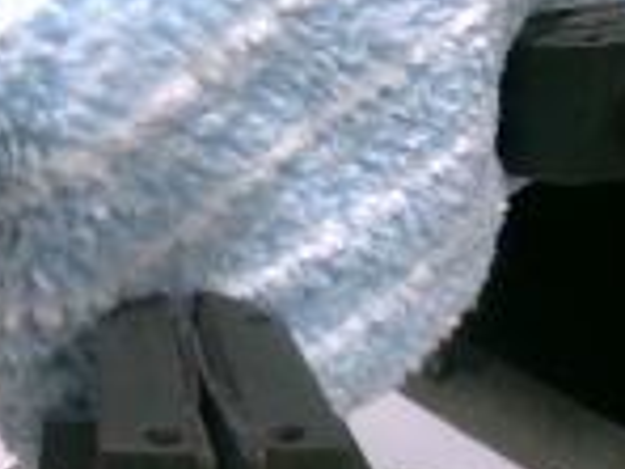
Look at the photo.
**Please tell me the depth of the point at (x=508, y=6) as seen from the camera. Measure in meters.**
Roughly 0.149m

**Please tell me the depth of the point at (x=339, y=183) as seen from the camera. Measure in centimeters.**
Roughly 10.9cm

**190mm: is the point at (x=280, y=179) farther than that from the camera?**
Nope

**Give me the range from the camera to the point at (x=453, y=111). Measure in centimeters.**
Roughly 12.4cm

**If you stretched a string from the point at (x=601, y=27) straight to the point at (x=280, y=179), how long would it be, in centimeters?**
Roughly 7.4cm

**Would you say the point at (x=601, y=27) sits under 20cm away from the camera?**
Yep

